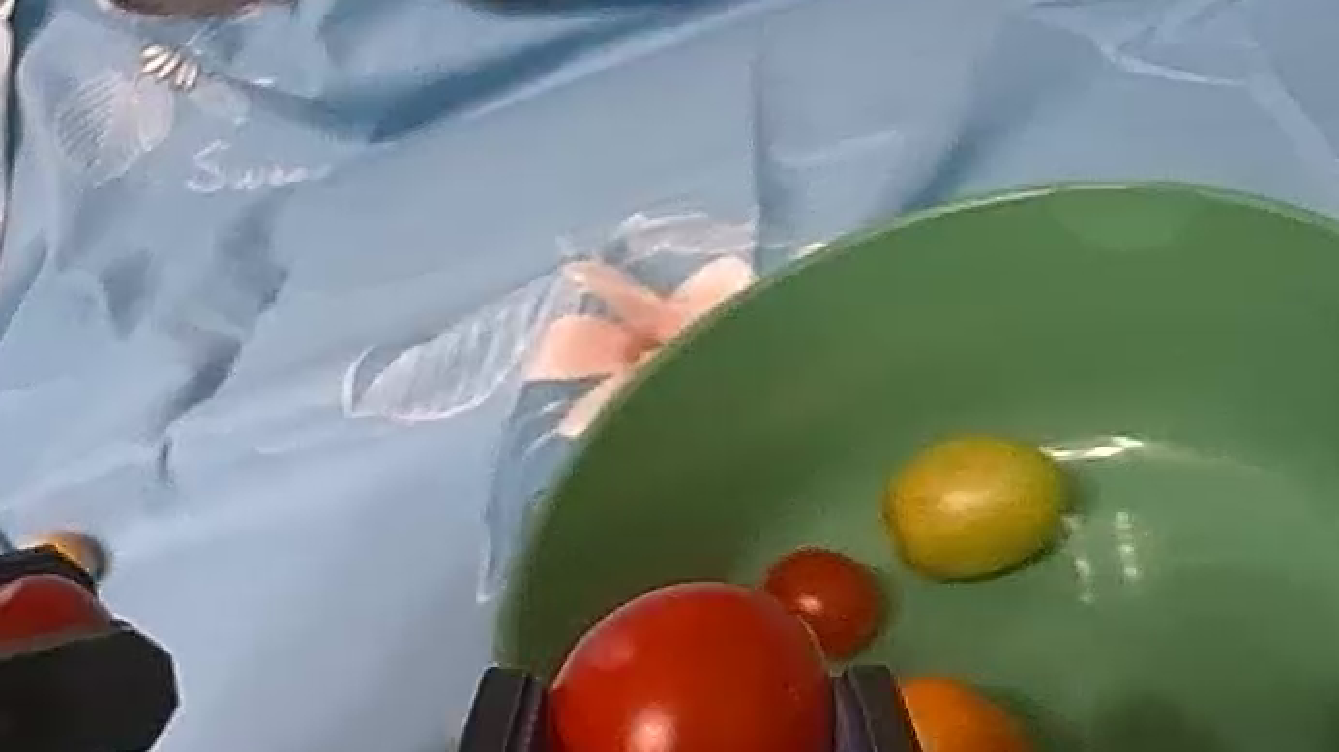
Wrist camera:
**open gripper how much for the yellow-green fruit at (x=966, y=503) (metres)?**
approximately 0.044 meters

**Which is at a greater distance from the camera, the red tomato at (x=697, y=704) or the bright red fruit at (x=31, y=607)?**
the bright red fruit

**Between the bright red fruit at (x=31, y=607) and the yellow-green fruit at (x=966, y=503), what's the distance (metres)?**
approximately 0.207 meters

